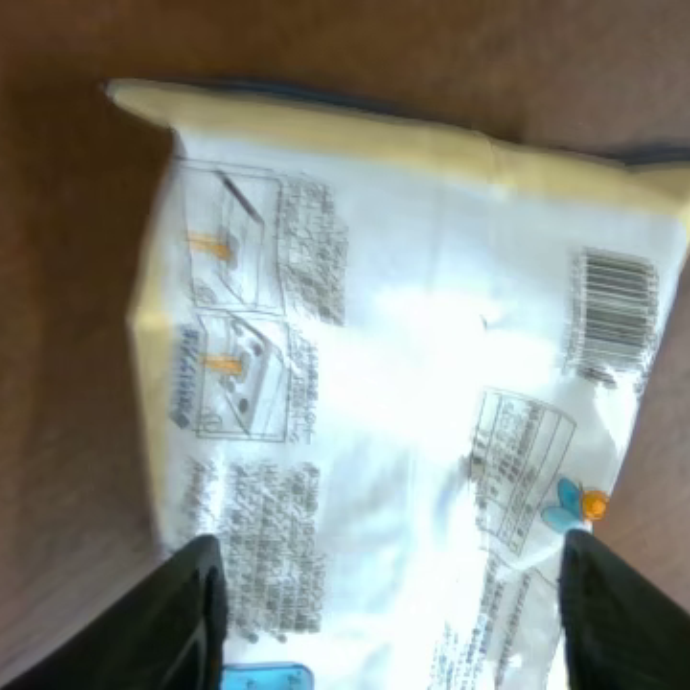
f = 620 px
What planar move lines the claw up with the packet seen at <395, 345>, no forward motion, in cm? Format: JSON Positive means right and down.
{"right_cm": 0.1, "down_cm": -1.6}
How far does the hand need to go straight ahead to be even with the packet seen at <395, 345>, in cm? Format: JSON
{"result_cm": 4.4}
